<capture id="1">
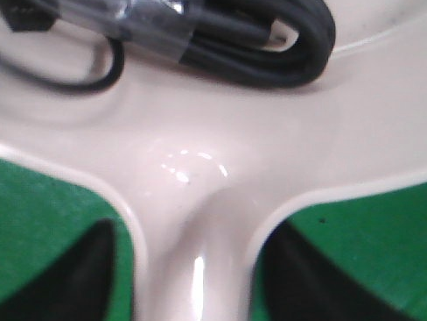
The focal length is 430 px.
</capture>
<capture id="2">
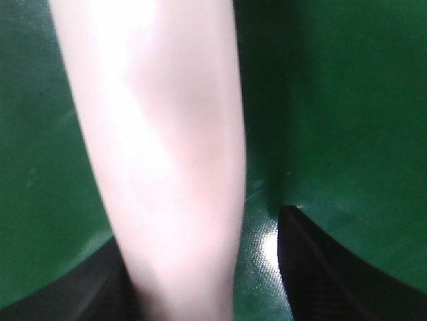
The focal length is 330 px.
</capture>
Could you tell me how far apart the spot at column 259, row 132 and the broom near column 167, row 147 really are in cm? 6.6cm
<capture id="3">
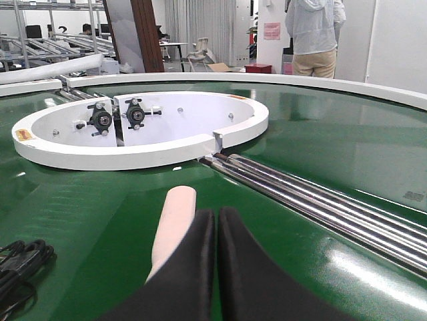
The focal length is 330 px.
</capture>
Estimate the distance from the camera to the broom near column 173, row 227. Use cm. 34.2cm
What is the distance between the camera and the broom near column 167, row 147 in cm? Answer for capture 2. 7.5cm
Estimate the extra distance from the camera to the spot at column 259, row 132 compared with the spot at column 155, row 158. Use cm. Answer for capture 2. 5.9cm
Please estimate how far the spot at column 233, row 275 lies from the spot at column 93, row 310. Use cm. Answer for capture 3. 29.7cm
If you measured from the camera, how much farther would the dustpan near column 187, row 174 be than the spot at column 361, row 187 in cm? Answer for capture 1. 2.7cm
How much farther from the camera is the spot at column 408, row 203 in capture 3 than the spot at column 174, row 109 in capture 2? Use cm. 42.6cm
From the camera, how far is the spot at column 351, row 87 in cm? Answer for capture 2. 12.6cm
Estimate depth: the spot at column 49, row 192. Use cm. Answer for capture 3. 54.8cm
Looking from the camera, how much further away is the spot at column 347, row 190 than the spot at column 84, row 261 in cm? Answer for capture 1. 2.1cm
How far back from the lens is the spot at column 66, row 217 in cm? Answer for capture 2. 15.2cm
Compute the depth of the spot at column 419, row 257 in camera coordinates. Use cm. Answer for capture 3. 37.9cm
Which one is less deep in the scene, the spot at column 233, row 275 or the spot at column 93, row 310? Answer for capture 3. the spot at column 233, row 275
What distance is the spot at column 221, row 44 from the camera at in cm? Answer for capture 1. 13.1cm
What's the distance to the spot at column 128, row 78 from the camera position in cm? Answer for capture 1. 14.4cm
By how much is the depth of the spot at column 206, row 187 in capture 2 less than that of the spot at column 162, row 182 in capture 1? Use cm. 5.0cm
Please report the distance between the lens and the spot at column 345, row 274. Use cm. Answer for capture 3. 35.8cm
